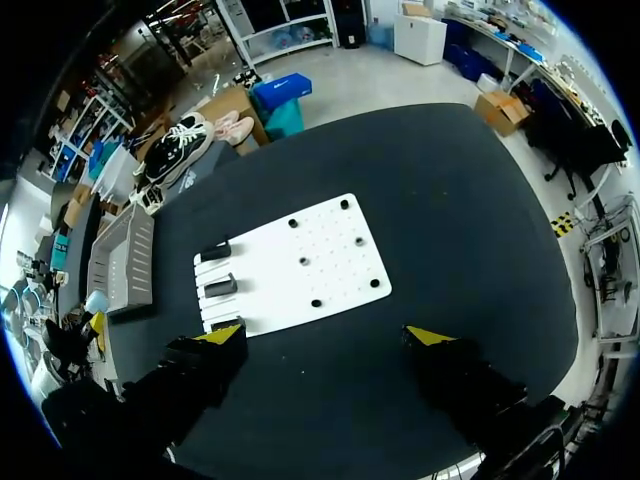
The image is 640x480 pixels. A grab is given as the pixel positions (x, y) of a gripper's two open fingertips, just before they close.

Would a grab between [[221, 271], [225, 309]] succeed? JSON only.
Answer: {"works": true}

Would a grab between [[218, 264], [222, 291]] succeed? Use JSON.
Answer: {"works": false, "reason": "finger_hits_object"}

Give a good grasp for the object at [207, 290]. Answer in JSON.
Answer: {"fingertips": [[224, 276], [229, 302]]}

